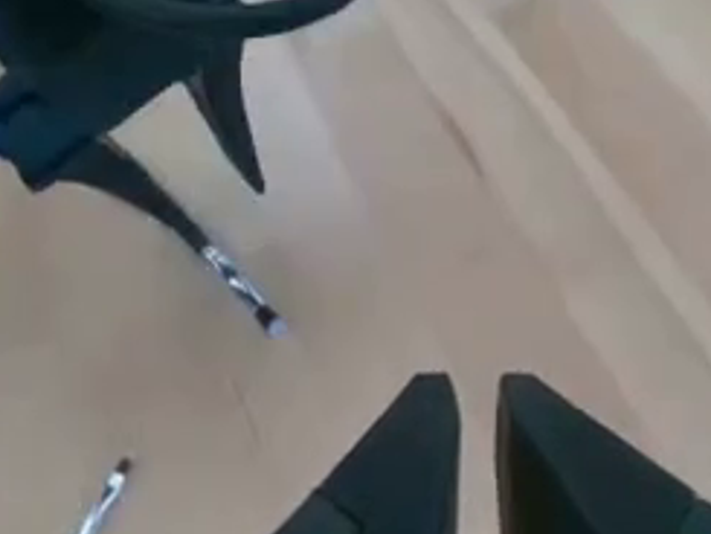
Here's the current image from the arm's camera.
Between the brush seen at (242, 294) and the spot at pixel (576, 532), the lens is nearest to the spot at pixel (576, 532).
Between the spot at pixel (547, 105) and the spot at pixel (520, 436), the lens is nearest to the spot at pixel (520, 436).
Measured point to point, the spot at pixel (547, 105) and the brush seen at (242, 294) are 16.8cm apart.
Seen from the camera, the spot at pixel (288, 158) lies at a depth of 45.3cm.
